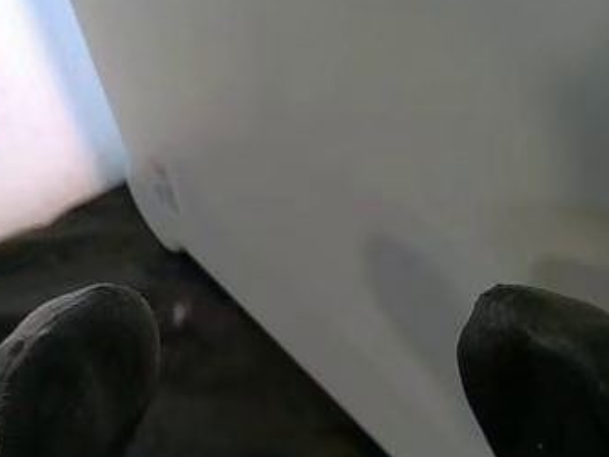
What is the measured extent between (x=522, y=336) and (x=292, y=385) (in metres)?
0.253

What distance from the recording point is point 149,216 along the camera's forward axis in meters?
0.422

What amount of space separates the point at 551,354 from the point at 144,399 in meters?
0.050

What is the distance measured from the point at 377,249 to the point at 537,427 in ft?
0.358

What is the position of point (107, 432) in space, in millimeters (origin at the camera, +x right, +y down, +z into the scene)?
(-22, 22, 79)

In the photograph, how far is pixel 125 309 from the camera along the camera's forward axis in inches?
3.61

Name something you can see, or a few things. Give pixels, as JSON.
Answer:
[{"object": "white panel", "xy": [419, 116]}]

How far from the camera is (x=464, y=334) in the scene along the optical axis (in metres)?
0.101

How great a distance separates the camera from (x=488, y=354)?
0.307 feet

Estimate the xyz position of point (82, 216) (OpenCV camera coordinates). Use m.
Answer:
(-0.139, -0.007, 0.454)

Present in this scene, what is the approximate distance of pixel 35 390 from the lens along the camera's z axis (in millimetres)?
67

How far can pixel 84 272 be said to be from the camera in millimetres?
423

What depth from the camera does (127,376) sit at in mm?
87

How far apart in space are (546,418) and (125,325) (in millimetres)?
49

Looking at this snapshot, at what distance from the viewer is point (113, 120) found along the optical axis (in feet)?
1.331
